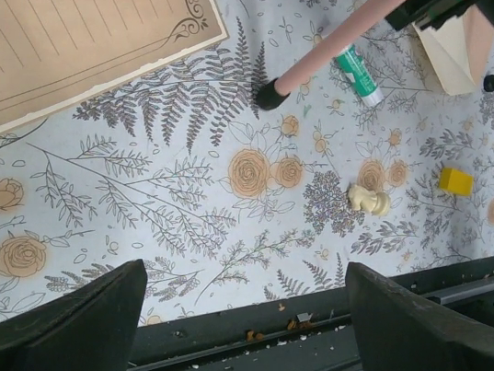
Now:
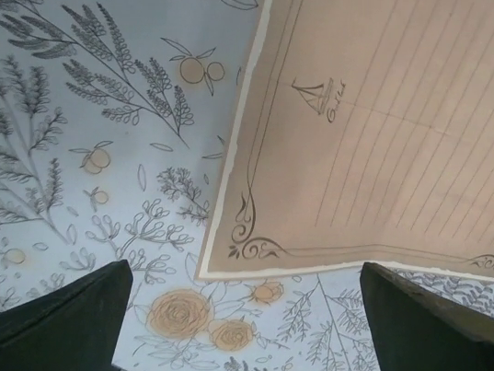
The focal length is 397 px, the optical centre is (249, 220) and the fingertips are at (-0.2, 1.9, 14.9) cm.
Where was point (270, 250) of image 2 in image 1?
out of view
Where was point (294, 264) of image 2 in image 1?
out of view
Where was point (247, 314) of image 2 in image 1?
[12, 227]
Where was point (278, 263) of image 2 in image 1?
out of view
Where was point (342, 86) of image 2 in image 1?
out of view
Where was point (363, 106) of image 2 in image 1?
out of view
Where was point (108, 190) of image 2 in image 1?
out of view
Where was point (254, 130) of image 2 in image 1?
out of view
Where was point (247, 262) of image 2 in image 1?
out of view
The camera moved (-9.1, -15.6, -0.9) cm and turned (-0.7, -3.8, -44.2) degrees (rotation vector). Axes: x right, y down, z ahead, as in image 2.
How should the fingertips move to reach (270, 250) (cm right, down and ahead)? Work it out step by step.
Match in image 1: out of view, so can't triangulate
Depth ≈ 20.0 cm
Right of the camera = (x - centre x) * depth / focal length = (270 - 249) * 20.0 / 397 = 1.1 cm
Down from the camera = (y - centre y) * depth / focal length = (250 - 220) * 20.0 / 397 = 1.5 cm
Offset = (right, down, depth) - fingertips = (1.1, 1.5, 20.0) - (-0.2, 1.9, 14.9) = (1.3, -0.4, 5.1) cm
Between the fingers? no
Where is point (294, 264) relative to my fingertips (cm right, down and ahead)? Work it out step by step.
Match in image 1: out of view, so can't triangulate
Depth ≈ 21.4 cm
Right of the camera = (x - centre x) * depth / focal length = (294 - 249) * 21.4 / 397 = 2.4 cm
Down from the camera = (y - centre y) * depth / focal length = (264 - 220) * 21.4 / 397 = 2.4 cm
Offset = (right, down, depth) - fingertips = (2.4, 2.4, 21.4) - (-0.2, 1.9, 14.9) = (2.6, 0.5, 6.5) cm
Between the fingers? no
